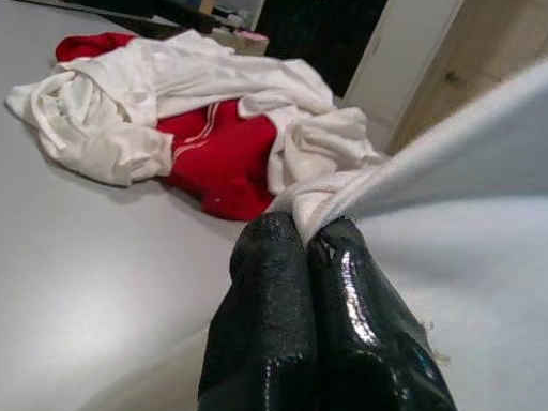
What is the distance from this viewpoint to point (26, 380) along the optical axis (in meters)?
0.171

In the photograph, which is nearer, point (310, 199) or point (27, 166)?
point (310, 199)

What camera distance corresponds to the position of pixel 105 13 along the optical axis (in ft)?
2.967

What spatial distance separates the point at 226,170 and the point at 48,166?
0.432 feet

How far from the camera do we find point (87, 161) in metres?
0.311

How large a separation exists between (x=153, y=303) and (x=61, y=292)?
0.156 feet

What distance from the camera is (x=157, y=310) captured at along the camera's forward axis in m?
0.231

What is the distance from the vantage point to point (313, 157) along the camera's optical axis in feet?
1.229

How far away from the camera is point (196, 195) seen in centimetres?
34.4

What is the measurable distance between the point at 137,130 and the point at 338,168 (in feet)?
0.573

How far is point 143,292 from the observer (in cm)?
23.9

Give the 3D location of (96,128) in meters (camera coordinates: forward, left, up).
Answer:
(0.341, 0.144, 0.061)

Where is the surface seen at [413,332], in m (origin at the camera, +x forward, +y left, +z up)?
(0.062, -0.020, -0.018)

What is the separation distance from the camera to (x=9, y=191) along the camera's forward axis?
0.892 feet

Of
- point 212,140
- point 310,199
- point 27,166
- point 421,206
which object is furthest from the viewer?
point 212,140

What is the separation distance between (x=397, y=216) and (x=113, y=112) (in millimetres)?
318

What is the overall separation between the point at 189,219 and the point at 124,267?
7.8cm

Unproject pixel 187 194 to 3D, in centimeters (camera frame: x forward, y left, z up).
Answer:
(35.1, 7.1, 0.8)

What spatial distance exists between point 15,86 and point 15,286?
0.286 meters

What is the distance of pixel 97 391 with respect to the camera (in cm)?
17.7

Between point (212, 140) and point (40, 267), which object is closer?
point (40, 267)

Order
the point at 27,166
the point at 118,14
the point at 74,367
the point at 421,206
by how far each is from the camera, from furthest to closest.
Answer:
the point at 118,14 > the point at 27,166 > the point at 74,367 > the point at 421,206

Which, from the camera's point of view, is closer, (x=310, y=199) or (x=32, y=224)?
(x=310, y=199)
